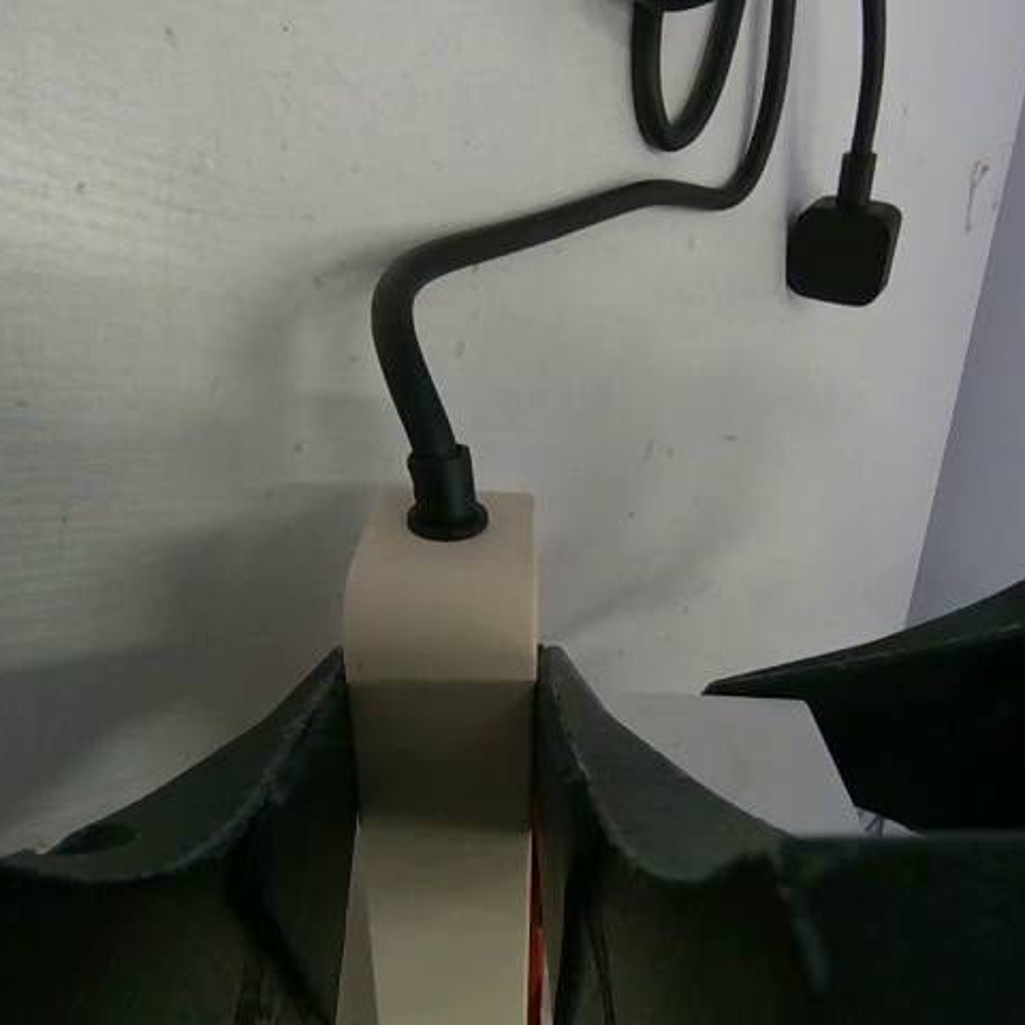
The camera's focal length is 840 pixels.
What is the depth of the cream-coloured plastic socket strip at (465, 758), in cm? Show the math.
True size: about 2.6 cm
Edges: (357, 758), (530, 758)
Apparent size = 530 - 357 = 173 px
Depth = focal length * true size / apparent size = 840 * 2.6 / 173 = 12.6 cm
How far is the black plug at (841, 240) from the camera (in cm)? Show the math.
True size: about 5.1 cm
Edges: (828, 302), (861, 156)
Apparent size = sqrt((861 - 828)^2 + (302 - 156)^2) = 150 px
Depth = focal length * true size / apparent size = 840 * 5.1 / 150 = 28.6 cm
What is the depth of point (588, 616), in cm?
25.4
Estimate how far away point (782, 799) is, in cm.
14.7
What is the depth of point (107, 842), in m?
0.07
